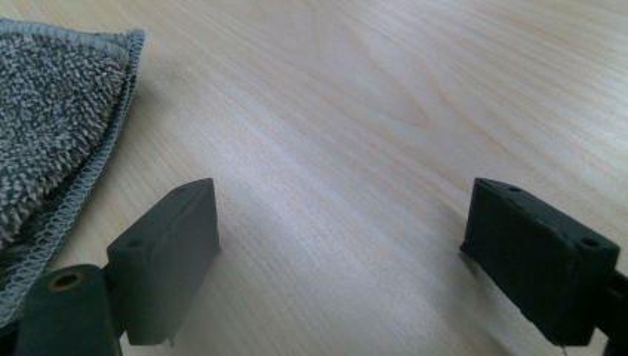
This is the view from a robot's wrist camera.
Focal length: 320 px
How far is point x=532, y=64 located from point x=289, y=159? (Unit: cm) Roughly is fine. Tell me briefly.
The distance separating point x=532, y=64 and point x=289, y=159 is roughly 12 centimeters.

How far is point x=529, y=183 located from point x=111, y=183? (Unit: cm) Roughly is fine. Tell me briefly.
The distance separating point x=529, y=183 and point x=111, y=183 is roughly 15 centimeters.

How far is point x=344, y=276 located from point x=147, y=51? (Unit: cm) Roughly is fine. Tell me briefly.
The distance separating point x=344, y=276 and point x=147, y=51 is roughly 13 centimeters.

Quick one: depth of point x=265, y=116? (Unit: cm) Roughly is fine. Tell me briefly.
Point x=265, y=116 sits 13 centimeters from the camera.

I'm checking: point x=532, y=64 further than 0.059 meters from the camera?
yes

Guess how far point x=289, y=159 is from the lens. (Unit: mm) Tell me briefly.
Point x=289, y=159 is at a depth of 118 millimeters.

